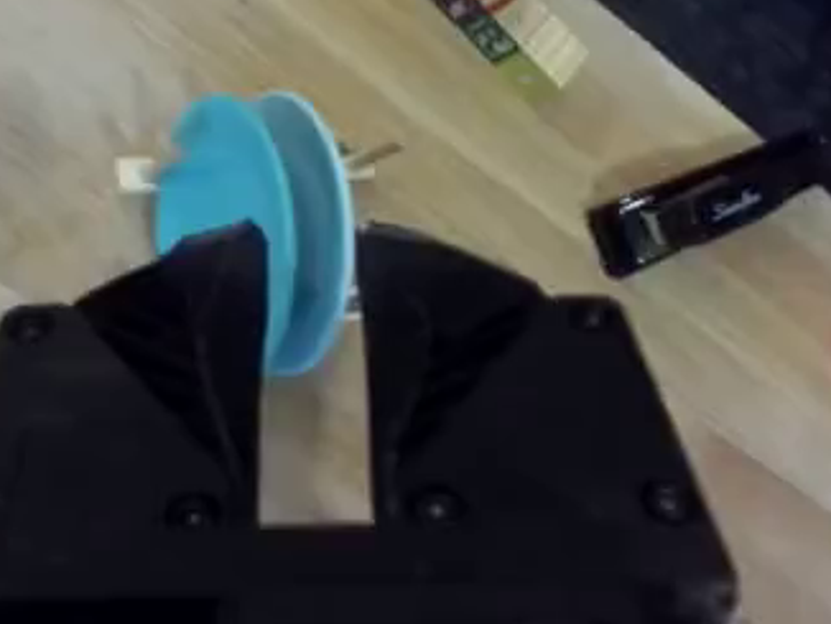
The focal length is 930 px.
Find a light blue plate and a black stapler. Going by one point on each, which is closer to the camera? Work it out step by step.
Light blue plate: pixel (307, 146), depth: about 35.2 cm
Black stapler: pixel (669, 217), depth: about 48.4 cm
Compare the depths: 35.2 < 48.4
Closer to the camera: light blue plate
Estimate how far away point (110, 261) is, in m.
0.419
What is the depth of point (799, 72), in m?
1.878
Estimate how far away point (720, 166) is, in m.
0.551
